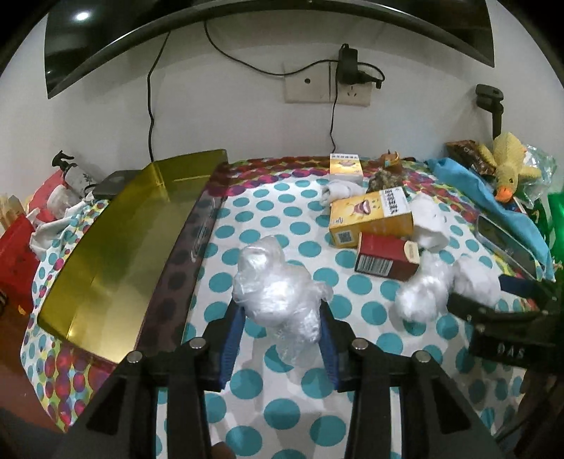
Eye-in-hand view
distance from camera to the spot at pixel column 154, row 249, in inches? 9.2 in
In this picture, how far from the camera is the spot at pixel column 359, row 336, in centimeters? 15.4 cm
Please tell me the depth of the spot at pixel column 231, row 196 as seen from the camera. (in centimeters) 31.8 cm
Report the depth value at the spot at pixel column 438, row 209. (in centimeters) 20.0 cm
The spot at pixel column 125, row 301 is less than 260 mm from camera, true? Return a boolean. true
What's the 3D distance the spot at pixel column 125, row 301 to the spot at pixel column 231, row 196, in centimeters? 21.1 cm
